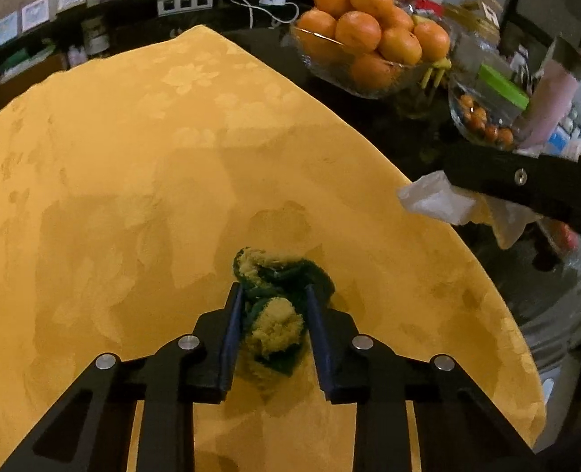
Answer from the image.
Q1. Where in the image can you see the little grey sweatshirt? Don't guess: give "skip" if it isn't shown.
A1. skip

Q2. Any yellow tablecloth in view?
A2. Yes

